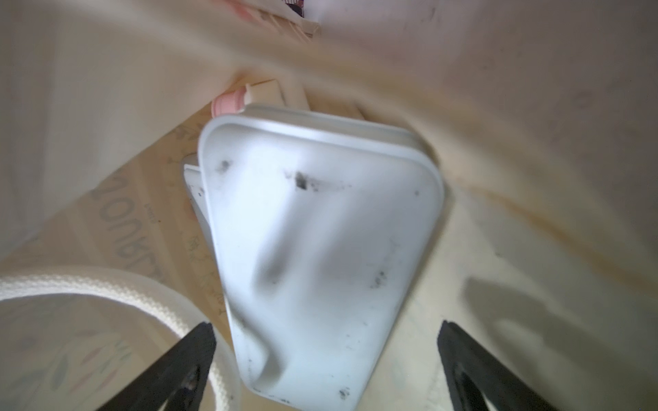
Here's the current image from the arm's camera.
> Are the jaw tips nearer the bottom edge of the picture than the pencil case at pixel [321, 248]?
Yes.
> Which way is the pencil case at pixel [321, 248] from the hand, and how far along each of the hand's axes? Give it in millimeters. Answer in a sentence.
In gripper coordinates, the offset from the fingertips to the pencil case at pixel [321, 248] is 3 millimetres left, 28 millimetres up and 17 millimetres forward.
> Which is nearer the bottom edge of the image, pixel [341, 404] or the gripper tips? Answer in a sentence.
Pixel [341, 404] is nearer the bottom of the image than the gripper tips.
